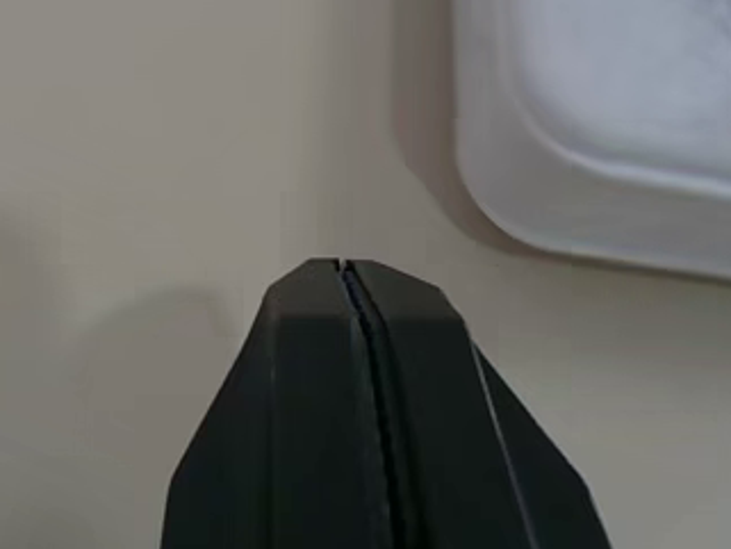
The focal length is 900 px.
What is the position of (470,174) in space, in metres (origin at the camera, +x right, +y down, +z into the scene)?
(0.015, -0.015, 0.135)

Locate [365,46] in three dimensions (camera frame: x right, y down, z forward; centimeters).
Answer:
(0.0, -3.9, 15.1)

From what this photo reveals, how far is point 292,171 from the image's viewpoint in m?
0.136

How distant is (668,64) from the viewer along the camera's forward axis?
12.1 cm

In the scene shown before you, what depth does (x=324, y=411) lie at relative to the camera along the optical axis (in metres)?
0.066

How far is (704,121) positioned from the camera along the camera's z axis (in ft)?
0.387

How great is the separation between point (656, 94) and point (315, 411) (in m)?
0.075

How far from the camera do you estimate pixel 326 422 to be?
0.065 metres

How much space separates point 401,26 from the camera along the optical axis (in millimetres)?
155

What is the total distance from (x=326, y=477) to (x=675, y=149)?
7.5 cm

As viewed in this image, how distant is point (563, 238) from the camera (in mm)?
133

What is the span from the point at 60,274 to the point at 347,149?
0.048 metres

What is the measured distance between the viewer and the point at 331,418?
0.215 ft

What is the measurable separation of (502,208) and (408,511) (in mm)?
77

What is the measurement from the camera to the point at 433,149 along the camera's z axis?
0.475ft

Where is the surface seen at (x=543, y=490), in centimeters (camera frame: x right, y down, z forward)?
(1.3, 1.5, 6.6)
